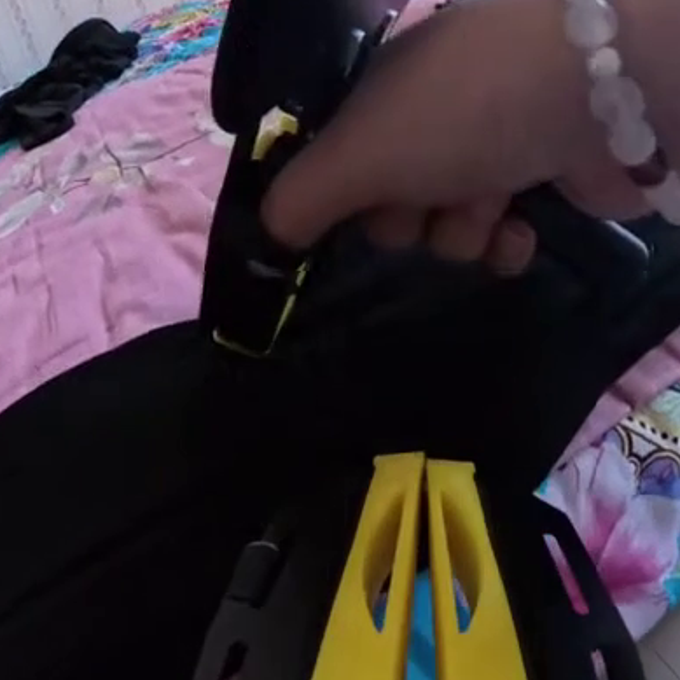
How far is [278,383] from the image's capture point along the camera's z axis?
196 millimetres

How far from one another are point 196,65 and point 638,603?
787mm

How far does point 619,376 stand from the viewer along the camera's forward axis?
0.185m

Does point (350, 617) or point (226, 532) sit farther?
point (226, 532)

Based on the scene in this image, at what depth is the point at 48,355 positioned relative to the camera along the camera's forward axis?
0.260 meters

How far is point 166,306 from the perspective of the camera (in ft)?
0.859

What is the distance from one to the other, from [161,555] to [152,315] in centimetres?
13.9

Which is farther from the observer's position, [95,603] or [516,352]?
[516,352]

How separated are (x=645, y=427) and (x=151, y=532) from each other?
19.8 cm

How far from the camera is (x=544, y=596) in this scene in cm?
7.0

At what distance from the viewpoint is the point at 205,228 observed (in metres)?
0.312

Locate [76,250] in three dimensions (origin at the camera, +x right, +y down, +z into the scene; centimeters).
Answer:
(-19.7, -7.3, 35.1)

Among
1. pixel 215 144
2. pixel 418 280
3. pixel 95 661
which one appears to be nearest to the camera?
pixel 95 661

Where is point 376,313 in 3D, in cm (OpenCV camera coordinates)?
(1.5, -1.1, 21.3)

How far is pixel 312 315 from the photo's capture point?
0.714 ft

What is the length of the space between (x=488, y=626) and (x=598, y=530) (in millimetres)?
130

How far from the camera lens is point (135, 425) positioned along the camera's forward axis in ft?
0.637

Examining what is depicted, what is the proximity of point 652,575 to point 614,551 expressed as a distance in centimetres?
3.1

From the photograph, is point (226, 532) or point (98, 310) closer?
point (226, 532)

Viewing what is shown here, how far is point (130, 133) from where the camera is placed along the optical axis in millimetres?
516

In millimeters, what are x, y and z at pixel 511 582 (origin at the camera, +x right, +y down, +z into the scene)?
(29, 42, 75)

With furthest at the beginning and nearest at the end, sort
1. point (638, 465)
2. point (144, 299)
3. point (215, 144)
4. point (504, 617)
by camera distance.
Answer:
point (215, 144), point (144, 299), point (638, 465), point (504, 617)

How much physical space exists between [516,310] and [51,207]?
0.430 meters
